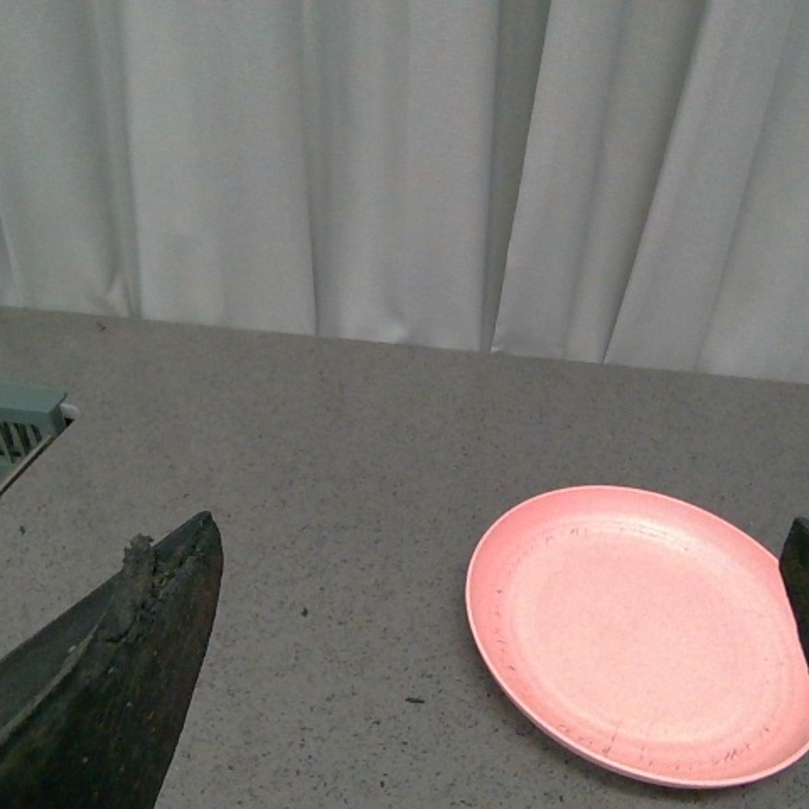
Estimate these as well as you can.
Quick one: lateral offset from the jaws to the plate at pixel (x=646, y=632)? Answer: 12.7 cm right
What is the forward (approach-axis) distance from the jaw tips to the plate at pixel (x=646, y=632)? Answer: 22.4 cm
